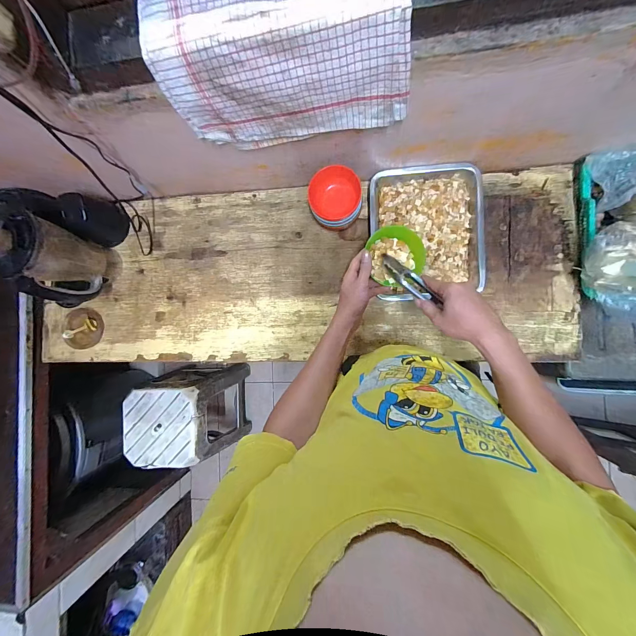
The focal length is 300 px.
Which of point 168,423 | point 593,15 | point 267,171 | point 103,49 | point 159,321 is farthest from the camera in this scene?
point 168,423

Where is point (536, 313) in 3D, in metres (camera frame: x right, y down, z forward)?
(0.497, -0.011, 0.683)

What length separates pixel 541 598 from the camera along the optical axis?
16.8 cm

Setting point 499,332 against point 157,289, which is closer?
point 499,332

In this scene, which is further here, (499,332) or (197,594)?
(499,332)

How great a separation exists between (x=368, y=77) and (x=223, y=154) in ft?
1.120

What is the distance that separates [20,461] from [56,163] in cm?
79.0

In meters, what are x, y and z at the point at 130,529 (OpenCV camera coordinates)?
(-0.742, 0.835, 1.185)

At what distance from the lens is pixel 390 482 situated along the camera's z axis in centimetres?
23.7

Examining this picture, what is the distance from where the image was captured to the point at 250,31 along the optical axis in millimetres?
390

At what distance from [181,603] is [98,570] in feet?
4.163

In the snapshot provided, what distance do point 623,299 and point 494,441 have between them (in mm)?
577

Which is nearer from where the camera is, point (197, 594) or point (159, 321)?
point (197, 594)

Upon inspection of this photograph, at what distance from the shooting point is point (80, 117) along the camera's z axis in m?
0.512

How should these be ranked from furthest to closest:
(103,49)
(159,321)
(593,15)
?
(159,321), (103,49), (593,15)

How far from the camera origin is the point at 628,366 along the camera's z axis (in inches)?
28.55

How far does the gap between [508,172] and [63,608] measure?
1748mm

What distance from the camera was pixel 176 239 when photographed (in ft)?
2.663

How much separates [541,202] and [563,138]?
0.126 m

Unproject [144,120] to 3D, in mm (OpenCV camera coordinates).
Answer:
(-304, -346, 525)

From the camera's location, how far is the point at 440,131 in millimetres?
572

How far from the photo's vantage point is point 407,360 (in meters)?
0.461

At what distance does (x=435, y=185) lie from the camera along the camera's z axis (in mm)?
687
